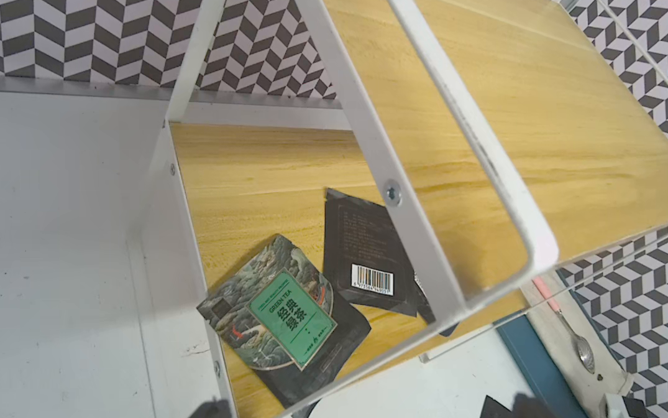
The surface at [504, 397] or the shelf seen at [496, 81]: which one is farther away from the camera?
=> the surface at [504, 397]
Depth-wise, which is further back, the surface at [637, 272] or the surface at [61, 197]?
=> the surface at [637, 272]
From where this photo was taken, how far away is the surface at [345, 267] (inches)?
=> 12.0 in
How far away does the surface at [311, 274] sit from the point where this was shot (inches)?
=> 11.2 in
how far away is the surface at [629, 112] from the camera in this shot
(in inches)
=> 11.2 in
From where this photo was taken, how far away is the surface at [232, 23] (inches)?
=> 19.2 in
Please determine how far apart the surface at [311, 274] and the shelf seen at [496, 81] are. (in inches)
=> 6.3 in
